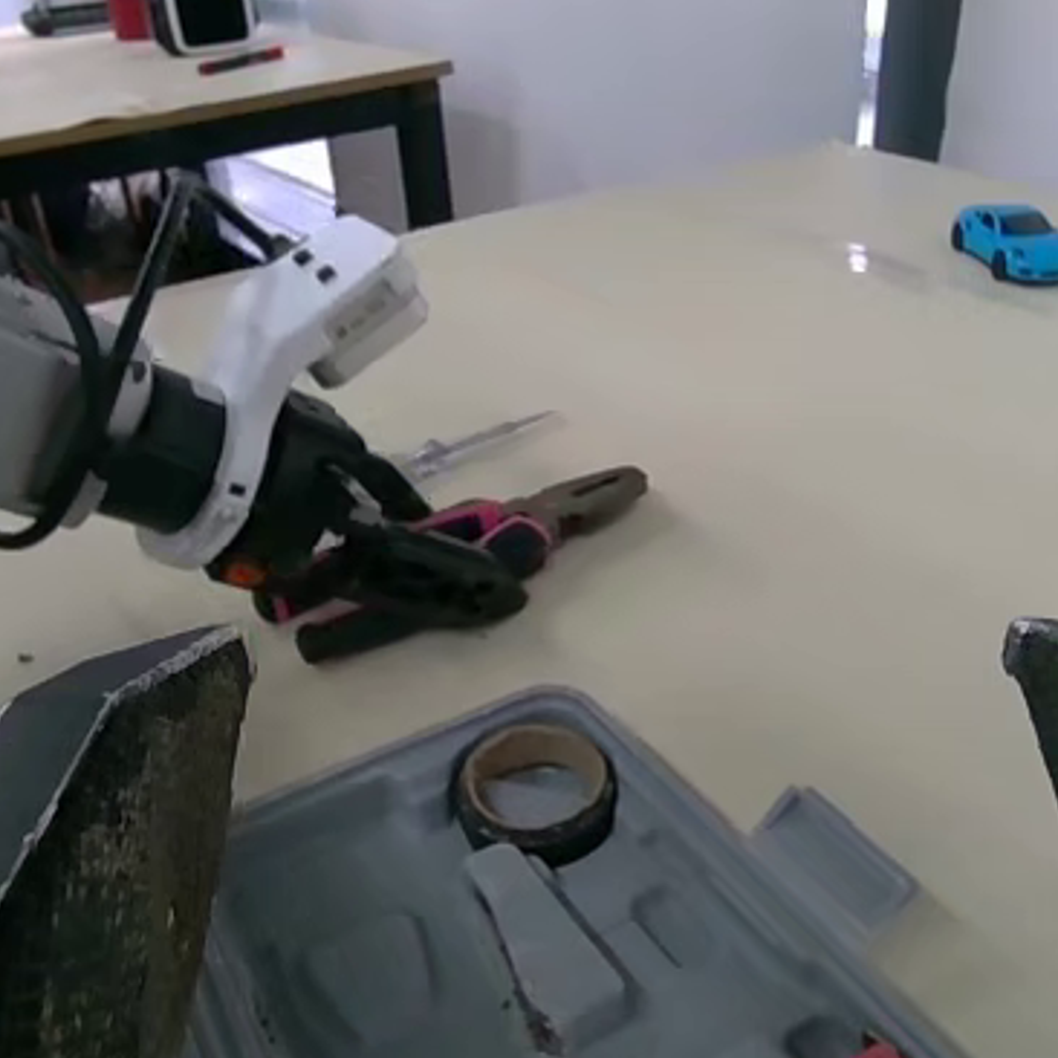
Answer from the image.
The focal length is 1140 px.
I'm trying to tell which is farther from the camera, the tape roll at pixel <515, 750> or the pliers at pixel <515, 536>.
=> pliers
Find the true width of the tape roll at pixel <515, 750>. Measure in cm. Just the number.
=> 4.3
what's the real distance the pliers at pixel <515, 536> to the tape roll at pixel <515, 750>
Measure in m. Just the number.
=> 0.105
